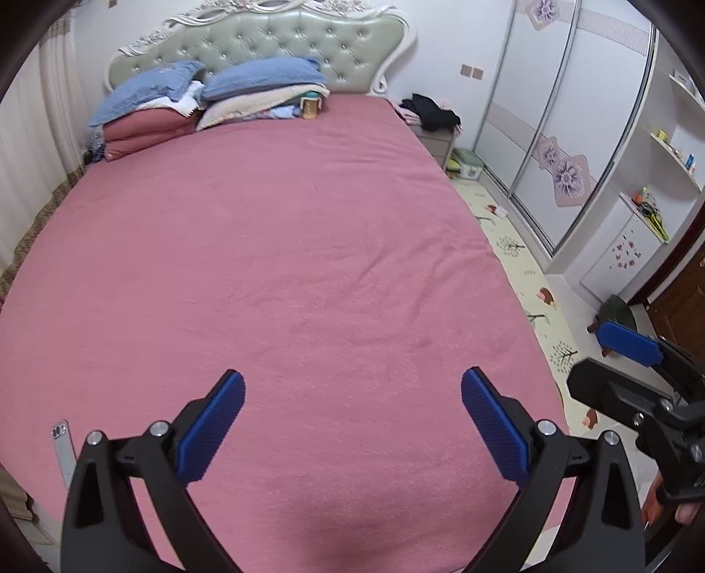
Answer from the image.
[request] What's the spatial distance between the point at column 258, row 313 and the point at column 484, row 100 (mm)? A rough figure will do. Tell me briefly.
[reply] Best guess: 2223 millimetres.
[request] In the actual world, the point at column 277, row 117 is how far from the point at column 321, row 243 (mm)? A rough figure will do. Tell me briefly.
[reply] Estimated: 948 millimetres.
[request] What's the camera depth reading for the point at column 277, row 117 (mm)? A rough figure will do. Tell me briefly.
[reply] Roughly 1079 millimetres.
